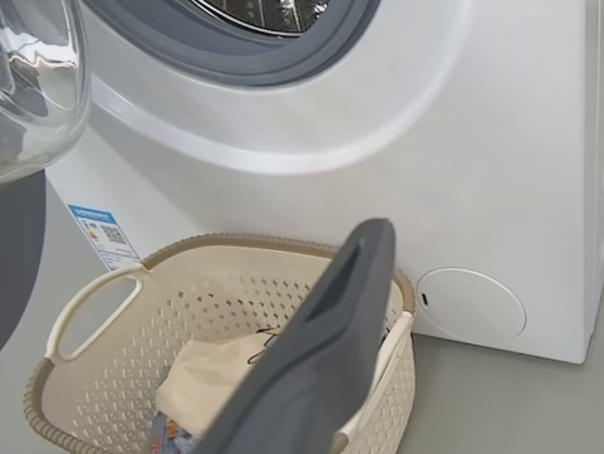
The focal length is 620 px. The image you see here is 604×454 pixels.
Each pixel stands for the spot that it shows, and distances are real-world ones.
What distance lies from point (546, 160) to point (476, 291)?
0.547 feet

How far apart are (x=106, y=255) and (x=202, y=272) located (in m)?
0.190

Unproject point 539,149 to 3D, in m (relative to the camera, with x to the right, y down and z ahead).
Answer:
(0.157, -0.051, 0.399)

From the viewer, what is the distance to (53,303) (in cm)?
85.4

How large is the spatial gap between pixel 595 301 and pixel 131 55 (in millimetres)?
456

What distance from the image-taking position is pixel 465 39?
1.231 ft

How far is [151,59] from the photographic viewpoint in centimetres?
56.4

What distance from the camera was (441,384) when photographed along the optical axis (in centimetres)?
59.9

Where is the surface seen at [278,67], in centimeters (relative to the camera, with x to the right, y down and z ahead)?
(-2.0, -12.4, 49.8)

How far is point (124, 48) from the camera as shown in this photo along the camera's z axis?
57.0cm

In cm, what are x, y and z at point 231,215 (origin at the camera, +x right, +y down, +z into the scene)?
(-6.2, -1.3, 63.0)

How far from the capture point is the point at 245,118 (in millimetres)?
556

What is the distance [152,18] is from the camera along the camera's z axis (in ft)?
1.783

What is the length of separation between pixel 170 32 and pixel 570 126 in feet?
1.101

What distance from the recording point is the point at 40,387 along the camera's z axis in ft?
1.842

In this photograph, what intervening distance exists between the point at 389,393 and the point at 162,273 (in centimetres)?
26.1

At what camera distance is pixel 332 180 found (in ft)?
1.740

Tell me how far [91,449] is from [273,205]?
221 mm
